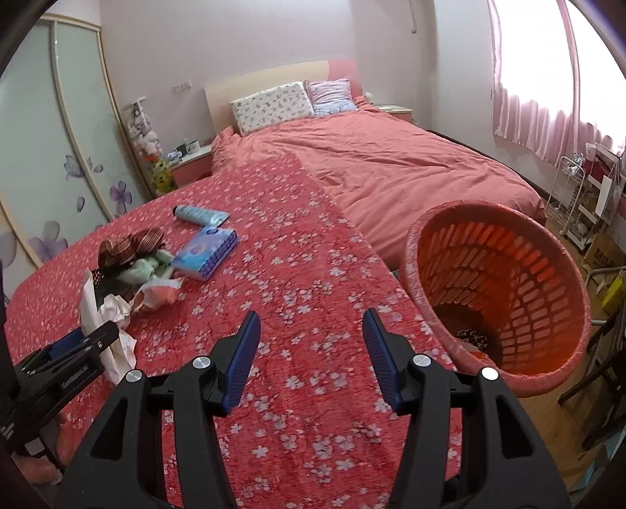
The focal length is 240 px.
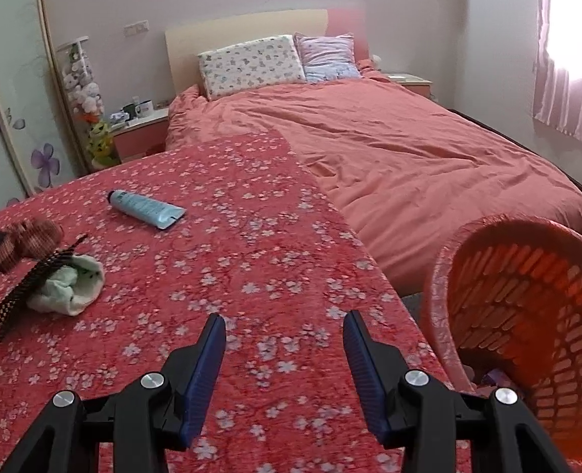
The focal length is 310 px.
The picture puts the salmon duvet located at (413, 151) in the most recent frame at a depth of three feet.
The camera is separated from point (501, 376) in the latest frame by one foot.
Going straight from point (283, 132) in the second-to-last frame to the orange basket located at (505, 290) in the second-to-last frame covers five feet.
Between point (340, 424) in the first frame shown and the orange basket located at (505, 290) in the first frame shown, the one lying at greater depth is the orange basket located at (505, 290) in the first frame shown.
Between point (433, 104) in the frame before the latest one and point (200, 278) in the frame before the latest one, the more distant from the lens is point (433, 104) in the frame before the latest one.
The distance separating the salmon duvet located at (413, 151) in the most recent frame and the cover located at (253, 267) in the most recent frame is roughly three feet.
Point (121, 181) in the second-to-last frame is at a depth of five feet.
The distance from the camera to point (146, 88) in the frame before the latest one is four feet.
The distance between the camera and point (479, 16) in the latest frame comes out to six feet.
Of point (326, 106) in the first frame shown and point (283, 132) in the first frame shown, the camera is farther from point (326, 106) in the first frame shown.
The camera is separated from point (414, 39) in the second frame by seven feet.
